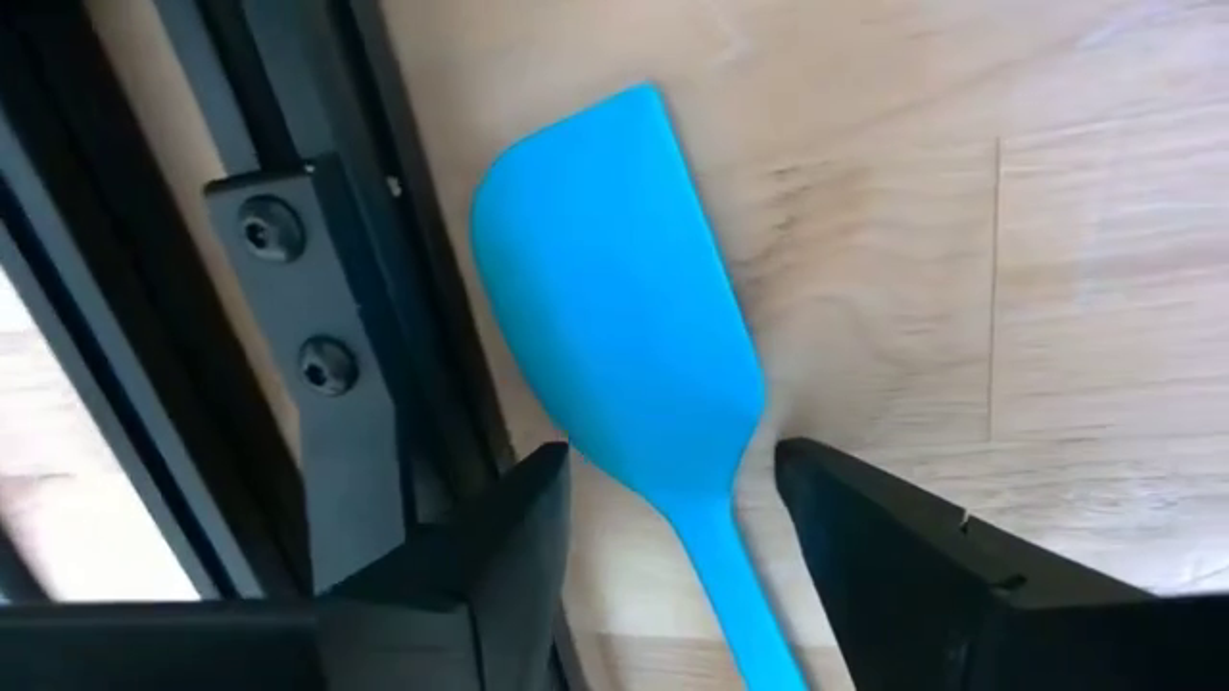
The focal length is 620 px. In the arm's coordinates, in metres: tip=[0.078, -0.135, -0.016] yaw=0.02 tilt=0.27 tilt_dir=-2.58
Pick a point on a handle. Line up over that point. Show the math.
Handle: pixel (701, 519)
Spot straight below the gripper: (678, 454)
Offset right in the picture ≈ 0.006 m
Offset up in the picture ≈ -0.015 m
Picture right, in the arm's axes = (cos(yaw), sin(yaw)) = (cos(0.02), sin(0.02)) = (1.000, 0.020)
Picture up, in the arm's axes = (-sin(yaw), cos(yaw)) = (-0.020, 1.000)
Move = offset right * picture right + offset up * picture up = 0.006 * (1.000, 0.020) + (-0.015) * (-0.020, 1.000) = (0.006, -0.015) m
Goal = tip + move = (0.078, -0.135) + (0.006, -0.015) = (0.084, -0.150) m
Length of the move = sqrt(0.006^2 + (-0.015)^2) = 0.016 m
Lined up to begin with (within 0.02 m)? 0.016 < 0.02, so yes
